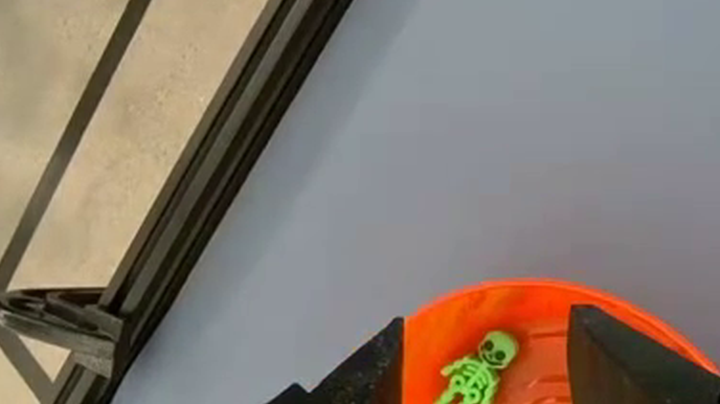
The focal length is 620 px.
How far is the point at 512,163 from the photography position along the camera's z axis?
0.206 meters

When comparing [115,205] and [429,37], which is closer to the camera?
[429,37]

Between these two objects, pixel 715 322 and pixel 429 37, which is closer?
pixel 715 322

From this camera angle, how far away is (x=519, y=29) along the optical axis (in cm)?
21.0

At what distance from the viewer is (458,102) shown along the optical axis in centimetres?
21.9

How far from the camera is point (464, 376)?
191 mm

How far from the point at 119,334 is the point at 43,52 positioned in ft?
5.630

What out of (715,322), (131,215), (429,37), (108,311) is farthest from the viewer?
(131,215)

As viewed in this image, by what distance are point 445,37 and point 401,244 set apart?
76 mm

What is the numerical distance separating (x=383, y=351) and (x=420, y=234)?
13.6 centimetres

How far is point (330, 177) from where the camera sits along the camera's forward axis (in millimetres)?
244

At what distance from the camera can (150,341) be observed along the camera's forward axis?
0.931 ft

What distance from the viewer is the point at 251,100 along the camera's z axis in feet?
0.823

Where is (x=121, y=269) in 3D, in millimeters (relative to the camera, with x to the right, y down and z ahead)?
(-102, 29, 276)

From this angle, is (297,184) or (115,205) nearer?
(297,184)

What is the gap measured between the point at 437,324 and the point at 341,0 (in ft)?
0.441

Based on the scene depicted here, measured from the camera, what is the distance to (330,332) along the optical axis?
0.779ft

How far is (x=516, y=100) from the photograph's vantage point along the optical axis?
20.7cm

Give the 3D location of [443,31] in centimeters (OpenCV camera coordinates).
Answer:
(3.0, -6.1, 22.5)

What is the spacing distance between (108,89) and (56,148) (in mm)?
232

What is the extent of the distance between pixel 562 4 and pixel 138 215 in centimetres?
140.8

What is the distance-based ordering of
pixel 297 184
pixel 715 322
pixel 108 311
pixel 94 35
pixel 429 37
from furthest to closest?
pixel 94 35 > pixel 108 311 > pixel 297 184 > pixel 429 37 > pixel 715 322

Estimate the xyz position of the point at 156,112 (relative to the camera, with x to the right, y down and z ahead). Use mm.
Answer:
(-465, -205, 1495)
